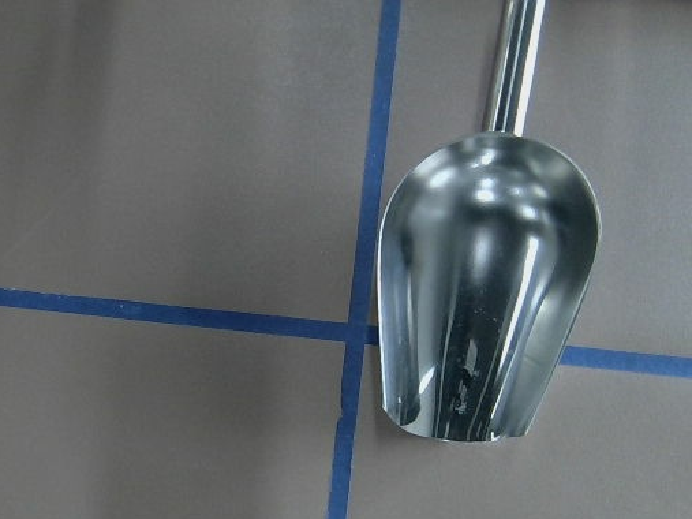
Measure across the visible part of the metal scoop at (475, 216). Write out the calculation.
True span ≈ 9.4 cm
Edge pixels: (394, 194), (596, 249)
Span in pixels = sqrt((596 - 394)^2 + (249 - 194)^2) = 209 px
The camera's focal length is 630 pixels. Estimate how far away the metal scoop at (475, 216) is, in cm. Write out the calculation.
Depth = focal length * true span / span in pixels = 630 * 9.4 / 209 = 28.3 cm
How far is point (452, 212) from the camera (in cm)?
29.6
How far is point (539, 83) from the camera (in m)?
0.329
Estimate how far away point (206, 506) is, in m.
0.336
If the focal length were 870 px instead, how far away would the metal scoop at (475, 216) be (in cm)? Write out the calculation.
Depth = focal length * true span / span in pixels = 870 * 9.4 / 209 = 39.1 cm
